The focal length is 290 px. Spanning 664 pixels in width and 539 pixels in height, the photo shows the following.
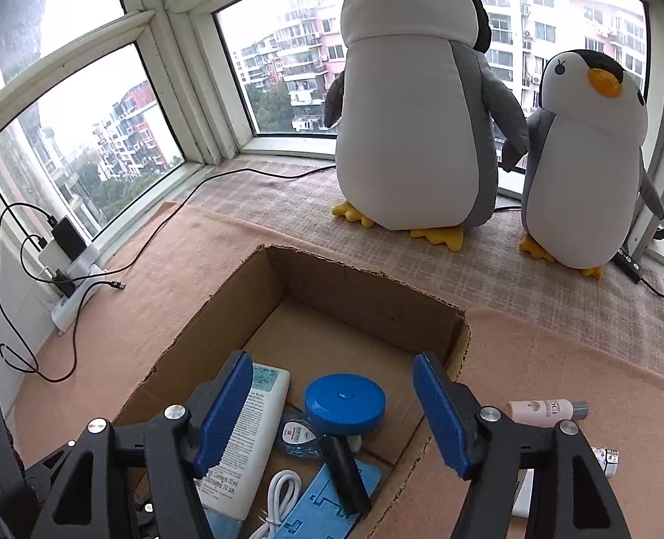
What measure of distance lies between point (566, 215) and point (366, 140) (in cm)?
19.8

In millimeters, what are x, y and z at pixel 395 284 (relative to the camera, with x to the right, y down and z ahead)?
(39, 9, 173)

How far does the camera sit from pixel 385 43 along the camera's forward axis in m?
0.18

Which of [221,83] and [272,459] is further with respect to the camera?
[221,83]

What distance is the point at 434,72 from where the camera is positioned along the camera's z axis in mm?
180

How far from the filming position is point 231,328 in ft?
0.71

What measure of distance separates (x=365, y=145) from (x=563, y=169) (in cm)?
18.2

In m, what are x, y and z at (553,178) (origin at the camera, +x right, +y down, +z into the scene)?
(0.191, -0.081, 0.188)

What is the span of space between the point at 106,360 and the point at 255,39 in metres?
0.53

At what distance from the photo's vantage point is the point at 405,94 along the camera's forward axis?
0.661 ft

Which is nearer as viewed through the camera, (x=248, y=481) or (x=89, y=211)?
(x=248, y=481)

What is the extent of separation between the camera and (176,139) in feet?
1.63

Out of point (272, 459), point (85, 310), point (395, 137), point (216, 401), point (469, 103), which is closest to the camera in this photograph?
point (216, 401)

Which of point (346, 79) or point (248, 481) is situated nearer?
point (248, 481)

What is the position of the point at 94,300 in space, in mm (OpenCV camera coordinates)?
(-372, 45, 339)

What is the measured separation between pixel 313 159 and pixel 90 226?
0.44 m

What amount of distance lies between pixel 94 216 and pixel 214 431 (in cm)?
55.6

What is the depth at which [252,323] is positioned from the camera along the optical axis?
236mm

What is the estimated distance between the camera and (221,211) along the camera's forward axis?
0.41m

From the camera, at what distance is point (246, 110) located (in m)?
0.49

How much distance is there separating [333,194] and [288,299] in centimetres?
17.6

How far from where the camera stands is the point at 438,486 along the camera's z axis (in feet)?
0.46

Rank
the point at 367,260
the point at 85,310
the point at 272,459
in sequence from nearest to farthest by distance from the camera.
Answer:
the point at 272,459
the point at 367,260
the point at 85,310
